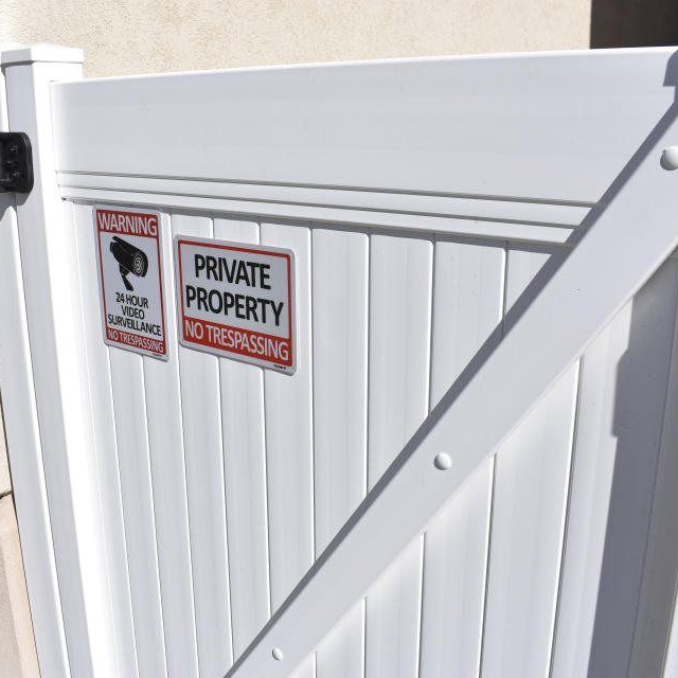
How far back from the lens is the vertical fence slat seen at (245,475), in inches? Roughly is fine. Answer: Looks like 76 inches.
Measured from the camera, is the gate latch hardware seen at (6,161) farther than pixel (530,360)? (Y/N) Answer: Y
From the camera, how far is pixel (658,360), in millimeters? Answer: I'd estimate 1502 millimeters.
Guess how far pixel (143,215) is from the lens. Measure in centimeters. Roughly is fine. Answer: 192 centimeters or so.
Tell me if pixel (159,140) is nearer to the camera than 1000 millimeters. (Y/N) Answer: N
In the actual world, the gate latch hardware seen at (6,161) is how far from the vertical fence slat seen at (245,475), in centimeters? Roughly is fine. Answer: approx 70 centimeters
